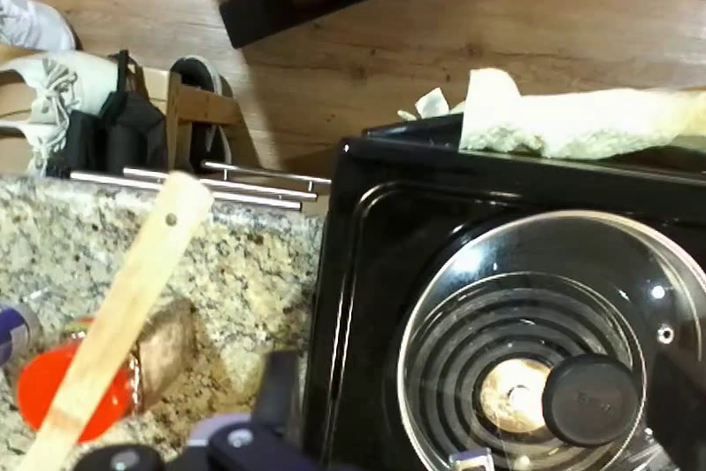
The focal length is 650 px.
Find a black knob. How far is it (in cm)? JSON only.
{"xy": [592, 399], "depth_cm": 35.1}
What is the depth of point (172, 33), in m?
1.253
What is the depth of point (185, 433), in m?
0.522
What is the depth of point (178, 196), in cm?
31.7
